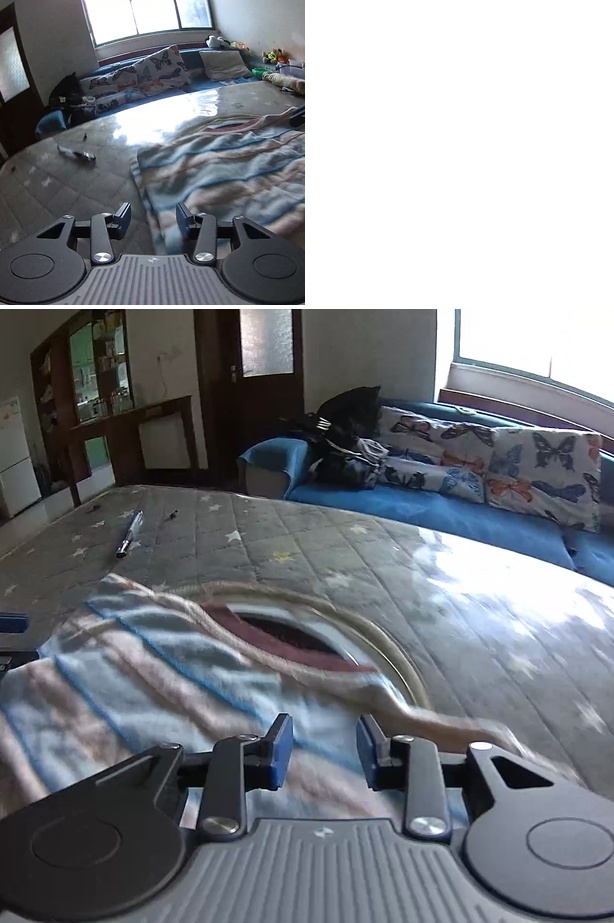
- closest between the pen seen at column 129, row 540 and the blue sofa seen at column 419, row 507: pen
- sensor-to-spot at column 412, row 625 distance (mm): 282
- the quilted mattress seen at column 276, row 536 depth estimate (mm): 412
- measured depth of the spot at column 60, row 757 (mm): 190
- deeper of the spot at column 146, row 883 and the spot at column 404, row 565: spot at column 404, row 565
- the quilted mattress seen at column 276, row 536 / the blue sofa seen at column 419, row 507 distance (mm): 1016
- viewer distance to the spot at column 528, row 434 (mm): 1245
- the spot at column 351, row 423 observed depth (mm): 1579
